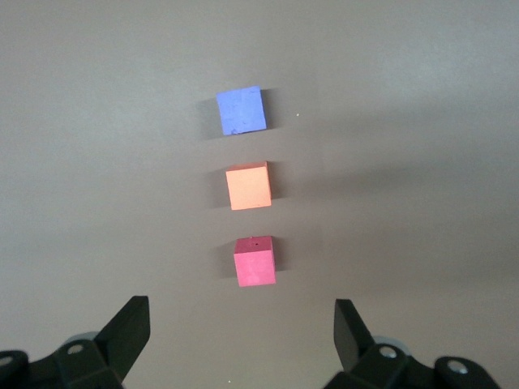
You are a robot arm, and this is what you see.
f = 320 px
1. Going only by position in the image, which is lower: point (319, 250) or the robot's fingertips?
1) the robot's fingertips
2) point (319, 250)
1)
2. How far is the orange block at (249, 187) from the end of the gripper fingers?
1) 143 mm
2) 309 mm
2)
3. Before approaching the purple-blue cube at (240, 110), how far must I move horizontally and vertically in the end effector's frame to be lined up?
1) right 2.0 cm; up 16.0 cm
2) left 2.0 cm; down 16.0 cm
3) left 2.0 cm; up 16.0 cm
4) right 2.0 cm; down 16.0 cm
3)
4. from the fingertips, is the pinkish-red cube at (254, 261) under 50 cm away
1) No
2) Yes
2)
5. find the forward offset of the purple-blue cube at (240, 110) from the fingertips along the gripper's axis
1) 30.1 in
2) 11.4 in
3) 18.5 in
2)
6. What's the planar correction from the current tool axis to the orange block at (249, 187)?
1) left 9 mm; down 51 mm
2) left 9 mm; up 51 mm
2)
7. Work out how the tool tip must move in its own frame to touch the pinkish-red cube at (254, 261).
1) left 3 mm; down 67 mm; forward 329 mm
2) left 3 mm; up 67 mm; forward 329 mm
1)
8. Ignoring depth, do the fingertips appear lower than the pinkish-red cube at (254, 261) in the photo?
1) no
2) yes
2)
